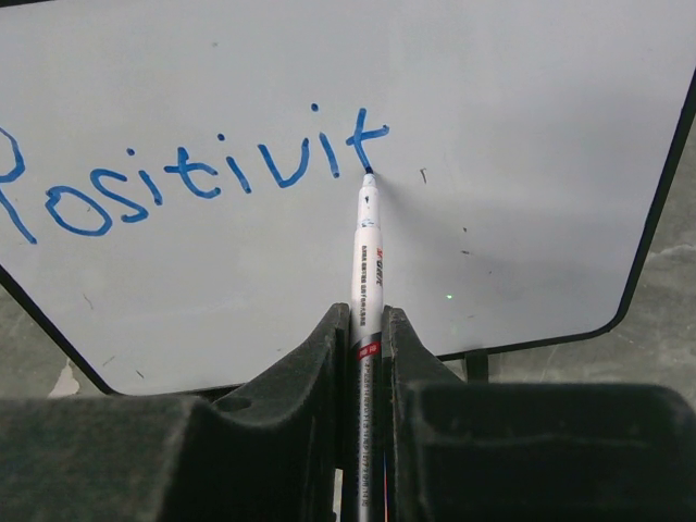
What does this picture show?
It shows a gripper holding a white marker against a whiteboard with an apparently unfinished word written in blue.
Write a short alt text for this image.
A gripper writes blue letters on a whiteboard with a marker.
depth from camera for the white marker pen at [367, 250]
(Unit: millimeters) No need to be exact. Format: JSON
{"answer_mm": 155}
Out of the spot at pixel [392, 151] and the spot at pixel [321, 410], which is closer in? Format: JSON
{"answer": "spot at pixel [321, 410]"}
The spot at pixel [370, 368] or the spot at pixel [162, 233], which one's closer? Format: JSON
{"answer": "spot at pixel [370, 368]"}
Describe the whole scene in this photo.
A dark gripper holds a white marker pen with its tip against a whiteboard, where blue handwritten letters read "Positivit". The board has a black edge and a few small stray marks. A grey, mottled floor is visible around it.
